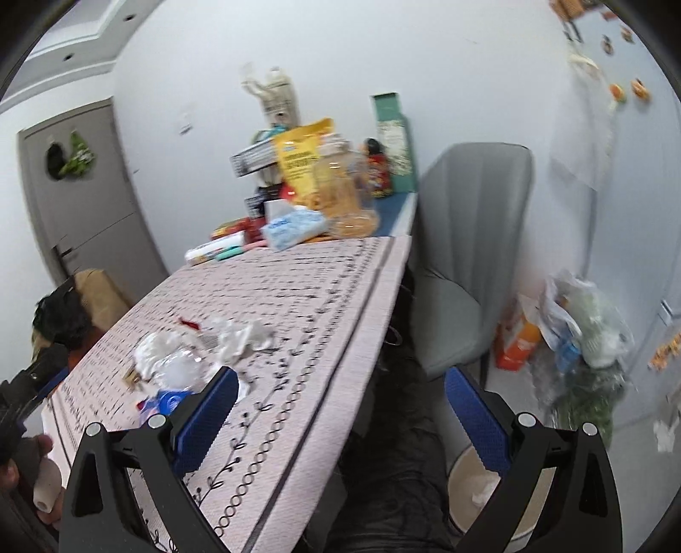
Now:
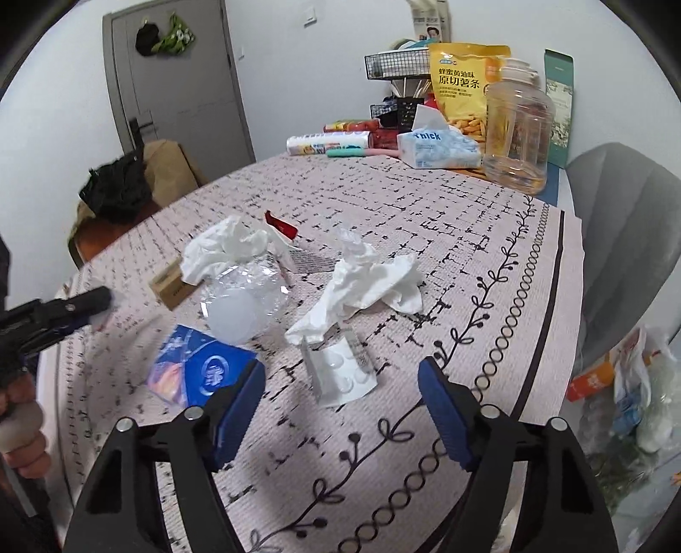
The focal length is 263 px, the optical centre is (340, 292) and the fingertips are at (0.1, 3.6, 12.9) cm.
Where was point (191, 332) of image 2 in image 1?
[156, 393]
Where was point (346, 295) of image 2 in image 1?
[226, 350]
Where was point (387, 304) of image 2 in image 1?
[252, 349]
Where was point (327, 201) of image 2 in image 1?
[219, 299]
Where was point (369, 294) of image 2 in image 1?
[239, 347]
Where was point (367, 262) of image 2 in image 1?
[230, 330]
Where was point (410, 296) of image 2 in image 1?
[264, 341]
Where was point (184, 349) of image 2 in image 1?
[155, 400]
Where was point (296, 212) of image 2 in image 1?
[200, 313]
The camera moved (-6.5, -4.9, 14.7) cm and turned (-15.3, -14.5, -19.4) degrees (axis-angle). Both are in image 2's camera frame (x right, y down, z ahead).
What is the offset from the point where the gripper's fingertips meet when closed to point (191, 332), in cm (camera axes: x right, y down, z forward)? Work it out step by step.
Same point in image 1: (156, 393)
Lens distortion: too large to triangulate
Estimated depth ≈ 16.0 cm
Right of the camera ≈ -10.3 cm
Down from the camera ≈ 2.8 cm
From the fingertips = (right, down, depth) − fingertips = (-10.3, 2.8, 16.0) − (0.1, 3.6, 12.9) = (-10.4, -0.8, 3.1) cm
If I closed now, would that point be between the fingertips? no
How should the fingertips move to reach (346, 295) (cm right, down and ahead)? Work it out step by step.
Same point in image 1: (226, 350)
Lens distortion: too large to triangulate
Estimated depth ≈ 16.9 cm
Right of the camera = (x − centre x) × depth / focal length = (346 − 340) × 16.9 / 263 = 0.4 cm
Down from the camera = (y − centre y) × depth / focal length = (295 − 292) × 16.9 / 263 = 0.2 cm
From the fingertips = (right, down, depth) − fingertips = (0.4, 0.2, 16.9) − (0.1, 3.6, 12.9) = (0.3, -3.4, 4.0) cm
If I closed now, would that point be between the fingertips? no
